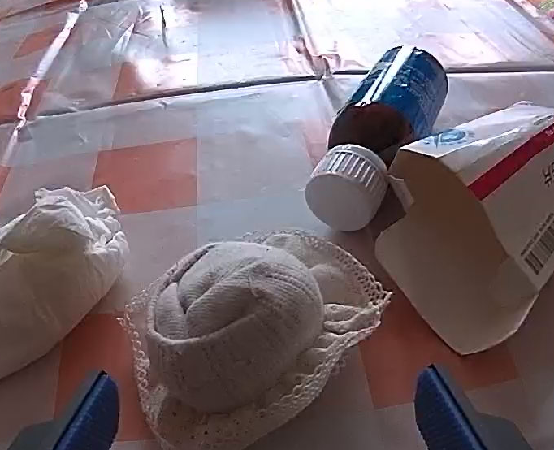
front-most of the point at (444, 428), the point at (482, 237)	The point at (444, 428)
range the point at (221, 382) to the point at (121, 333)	2.5 inches
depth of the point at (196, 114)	11.2 inches
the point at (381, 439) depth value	5.8 inches
